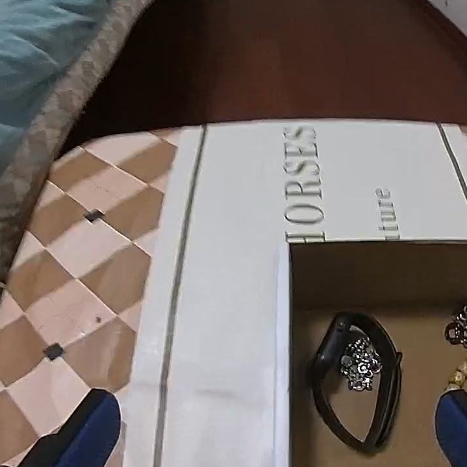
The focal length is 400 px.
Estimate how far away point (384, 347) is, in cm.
21.9
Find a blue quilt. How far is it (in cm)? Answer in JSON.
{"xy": [6, 22], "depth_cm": 32.6}
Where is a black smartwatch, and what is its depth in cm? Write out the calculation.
Location: (338, 336)
Opposite edges: (337, 437), (373, 318)
Size in pixels = sqrt((373 - 337)^2 + (437 - 318)^2) = 124 px
Actual size: about 7.0 cm
Depth = focal length * actual size / size in pixels = 400 * 7.0 / 124 = 22.6 cm
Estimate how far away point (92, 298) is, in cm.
26.1
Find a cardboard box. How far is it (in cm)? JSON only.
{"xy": [410, 286], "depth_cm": 22.6}
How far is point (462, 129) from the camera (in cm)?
34.4
